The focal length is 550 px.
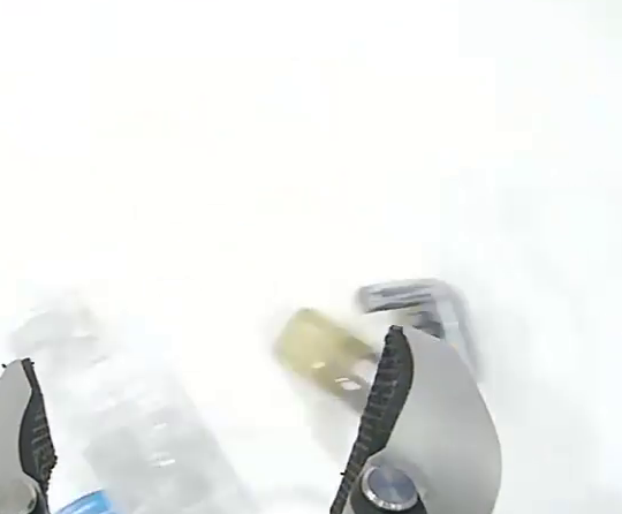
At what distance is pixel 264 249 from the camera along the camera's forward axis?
252mm

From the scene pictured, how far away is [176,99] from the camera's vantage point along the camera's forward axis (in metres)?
0.279

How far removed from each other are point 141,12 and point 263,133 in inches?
3.94

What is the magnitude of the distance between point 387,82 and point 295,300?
0.099m

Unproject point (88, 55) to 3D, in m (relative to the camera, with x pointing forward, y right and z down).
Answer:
(0.298, -0.122, -0.107)

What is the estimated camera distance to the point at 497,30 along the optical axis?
0.814ft

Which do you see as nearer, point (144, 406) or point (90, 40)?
point (144, 406)

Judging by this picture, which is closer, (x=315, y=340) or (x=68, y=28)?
(x=315, y=340)

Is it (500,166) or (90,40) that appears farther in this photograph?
(90,40)

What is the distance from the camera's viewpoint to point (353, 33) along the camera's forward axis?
0.862 ft

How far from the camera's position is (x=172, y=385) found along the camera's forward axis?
24.8 centimetres

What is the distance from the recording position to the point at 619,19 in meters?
0.238

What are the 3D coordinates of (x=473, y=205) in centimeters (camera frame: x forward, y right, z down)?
(23.5, 6.0, -1.8)

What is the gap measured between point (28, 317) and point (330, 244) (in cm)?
16.7

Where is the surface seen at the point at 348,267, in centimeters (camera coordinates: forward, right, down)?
(24.1, 1.2, 0.6)

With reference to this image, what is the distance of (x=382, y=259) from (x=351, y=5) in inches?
4.49

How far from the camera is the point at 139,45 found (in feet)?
0.954

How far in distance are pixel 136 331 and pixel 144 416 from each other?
44 millimetres

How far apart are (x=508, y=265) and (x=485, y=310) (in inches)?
0.75

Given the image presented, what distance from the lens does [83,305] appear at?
27.0 cm

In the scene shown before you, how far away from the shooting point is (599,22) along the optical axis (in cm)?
23.9
